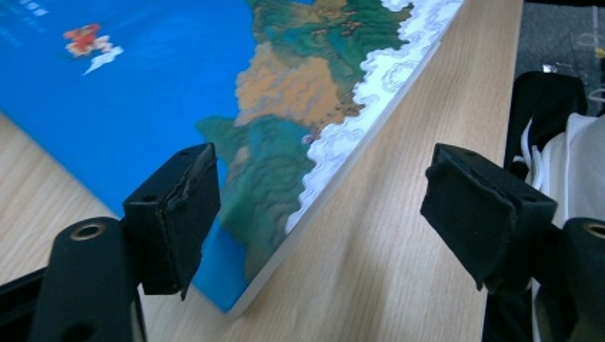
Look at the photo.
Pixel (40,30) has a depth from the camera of 14.7 centimeters.
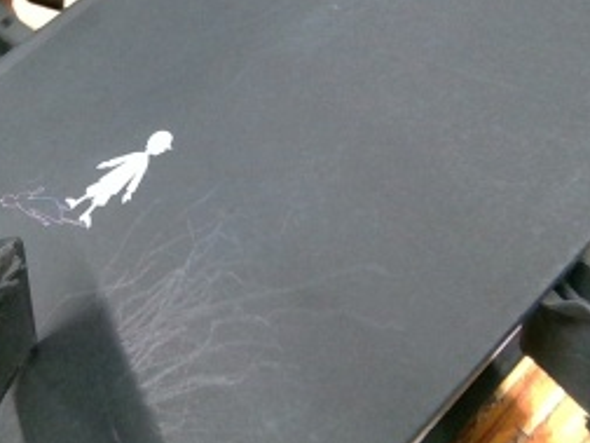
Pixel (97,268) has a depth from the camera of 9.1 centimeters.
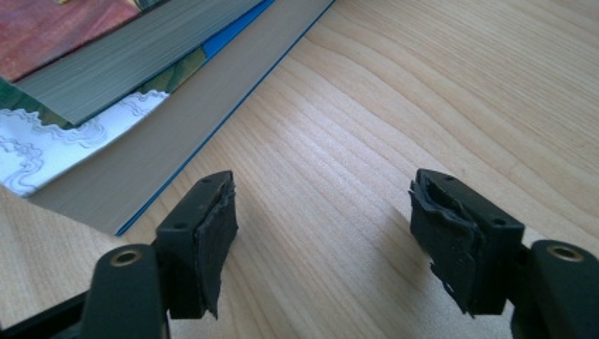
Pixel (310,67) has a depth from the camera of 14.8 centimeters.
